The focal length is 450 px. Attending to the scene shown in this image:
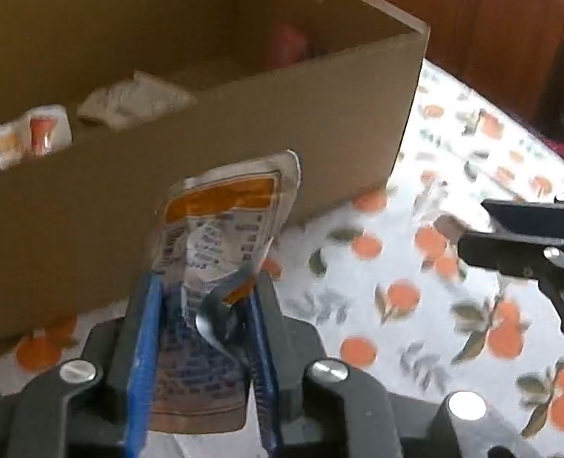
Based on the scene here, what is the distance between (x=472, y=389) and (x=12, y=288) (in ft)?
0.821

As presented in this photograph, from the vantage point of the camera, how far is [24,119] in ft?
1.021

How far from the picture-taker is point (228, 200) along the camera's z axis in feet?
0.420

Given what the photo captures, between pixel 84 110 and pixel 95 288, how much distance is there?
193 millimetres

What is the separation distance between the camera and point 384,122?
274mm

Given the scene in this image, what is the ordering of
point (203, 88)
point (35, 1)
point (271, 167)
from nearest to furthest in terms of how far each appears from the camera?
point (271, 167)
point (35, 1)
point (203, 88)

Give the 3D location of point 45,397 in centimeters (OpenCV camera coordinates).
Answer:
(-4.0, 3.1, 6.8)

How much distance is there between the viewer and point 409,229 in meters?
0.307

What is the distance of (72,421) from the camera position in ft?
0.223

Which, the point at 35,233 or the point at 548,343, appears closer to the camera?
the point at 35,233

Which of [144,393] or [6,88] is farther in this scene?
[6,88]

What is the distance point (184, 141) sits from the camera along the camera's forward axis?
0.614 feet

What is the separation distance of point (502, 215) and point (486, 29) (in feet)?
4.483

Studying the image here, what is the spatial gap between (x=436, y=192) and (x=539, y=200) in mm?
98

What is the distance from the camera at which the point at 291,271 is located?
0.277 metres

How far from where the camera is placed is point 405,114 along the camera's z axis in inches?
11.13

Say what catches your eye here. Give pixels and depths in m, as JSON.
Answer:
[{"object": "orange label", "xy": [221, 225], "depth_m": 0.125}, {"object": "cardboard box", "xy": [99, 225], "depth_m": 0.195}]

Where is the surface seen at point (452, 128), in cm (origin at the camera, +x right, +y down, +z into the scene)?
(15.8, -8.6, 38.8)
